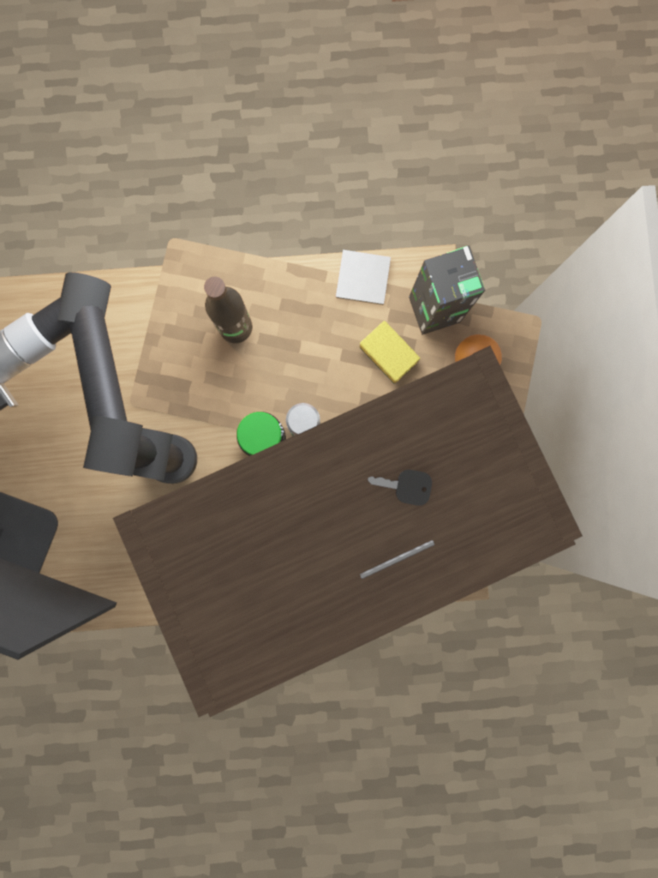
Query: How far does the sponge at [389, 351] lie from the point of view of this shot? Roughly is fine. Tell me briefly.
Result: 116 centimetres, roughly.
Query: How far does the box at [445, 290] lie from the point of view of this shot? Roughly is fine. Tell me briefly.
Result: 101 centimetres, roughly.
Query: How far does the key at [409, 486] lie from the point of view of this shot? Roughly is fine. Tell me briefly.
Result: 52 centimetres, roughly.
Query: How far does the point at [483, 187] lie from the point of view of this shot? Roughly is fine. Tell me briefly.
Result: 206 centimetres, roughly.
Query: How far does the tile at [362, 277] lie from the point of view of this shot? Roughly is fine. Tell me briefly.
Result: 119 centimetres, roughly.
Query: How far does the point at [96, 820] lie from the point of view of this shot? Roughly is fine. Tell me briefly.
Result: 190 centimetres, roughly.
